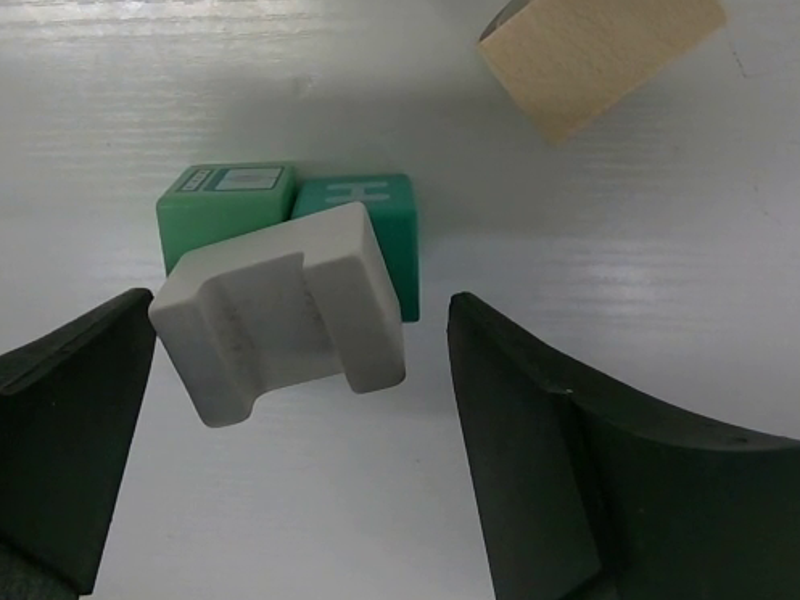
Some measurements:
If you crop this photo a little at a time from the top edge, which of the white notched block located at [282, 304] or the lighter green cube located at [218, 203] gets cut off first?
The lighter green cube
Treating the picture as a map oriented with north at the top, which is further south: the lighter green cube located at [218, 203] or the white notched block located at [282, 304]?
The white notched block
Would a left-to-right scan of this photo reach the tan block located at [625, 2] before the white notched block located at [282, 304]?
No
